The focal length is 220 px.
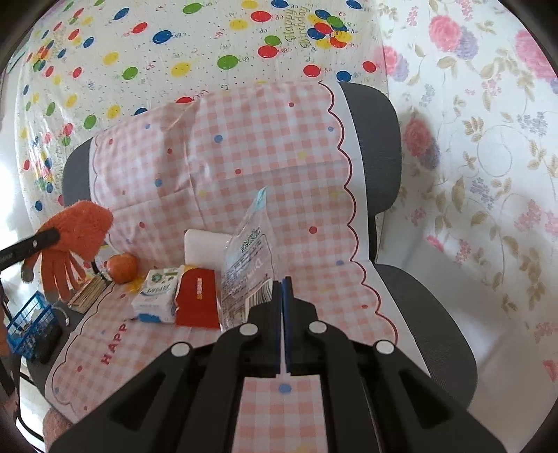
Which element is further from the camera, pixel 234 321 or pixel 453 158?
pixel 453 158

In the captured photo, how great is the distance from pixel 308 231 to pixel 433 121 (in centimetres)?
43.6

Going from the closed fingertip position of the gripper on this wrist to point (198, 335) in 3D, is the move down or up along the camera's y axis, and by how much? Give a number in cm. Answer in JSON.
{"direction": "down", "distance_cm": 10.2}

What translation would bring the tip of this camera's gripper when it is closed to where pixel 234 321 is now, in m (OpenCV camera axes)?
(-0.035, 0.030, 0.027)

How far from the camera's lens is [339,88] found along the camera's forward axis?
1.056ft

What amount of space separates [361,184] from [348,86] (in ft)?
0.649

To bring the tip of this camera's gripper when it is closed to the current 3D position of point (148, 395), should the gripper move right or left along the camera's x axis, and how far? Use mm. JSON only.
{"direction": "left", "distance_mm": 43}

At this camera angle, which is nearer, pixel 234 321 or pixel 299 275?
pixel 234 321

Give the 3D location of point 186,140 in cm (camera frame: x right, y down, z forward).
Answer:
(-16.4, -17.0, 33.5)

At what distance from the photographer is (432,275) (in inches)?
19.33

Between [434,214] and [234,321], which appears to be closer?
[234,321]

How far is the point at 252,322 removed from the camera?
0.284ft

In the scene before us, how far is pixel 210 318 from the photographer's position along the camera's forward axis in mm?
289

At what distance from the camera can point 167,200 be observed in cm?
35.5

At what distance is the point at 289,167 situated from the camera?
0.352m

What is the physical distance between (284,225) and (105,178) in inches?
15.95

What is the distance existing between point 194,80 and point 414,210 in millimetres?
703

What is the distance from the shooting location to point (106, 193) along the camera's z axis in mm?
355

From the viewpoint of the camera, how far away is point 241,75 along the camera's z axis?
42.5cm

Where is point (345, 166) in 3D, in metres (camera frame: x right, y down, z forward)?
(0.117, -0.119, 0.347)

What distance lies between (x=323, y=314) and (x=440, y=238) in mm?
410

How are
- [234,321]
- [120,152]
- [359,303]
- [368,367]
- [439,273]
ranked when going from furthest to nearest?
[439,273] > [120,152] > [359,303] > [234,321] > [368,367]

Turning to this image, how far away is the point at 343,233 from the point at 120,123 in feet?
1.770

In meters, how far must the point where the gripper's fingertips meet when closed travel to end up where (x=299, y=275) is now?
0.265

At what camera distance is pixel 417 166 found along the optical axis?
48.9 cm

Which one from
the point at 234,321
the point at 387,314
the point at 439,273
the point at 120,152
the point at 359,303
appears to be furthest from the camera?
the point at 439,273

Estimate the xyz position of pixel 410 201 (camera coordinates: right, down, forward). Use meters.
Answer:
(0.397, -0.103, 0.551)
